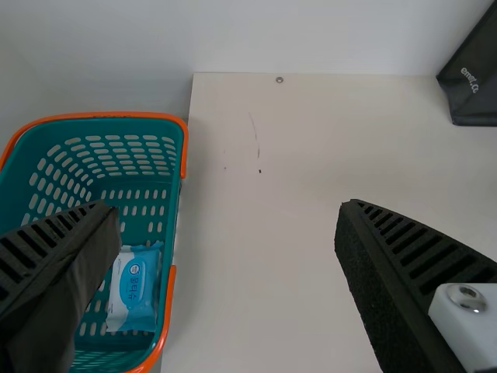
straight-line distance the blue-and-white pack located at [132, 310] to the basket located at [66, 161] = 290 millimetres
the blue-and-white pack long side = 139 millimetres
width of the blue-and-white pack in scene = 77 millimetres
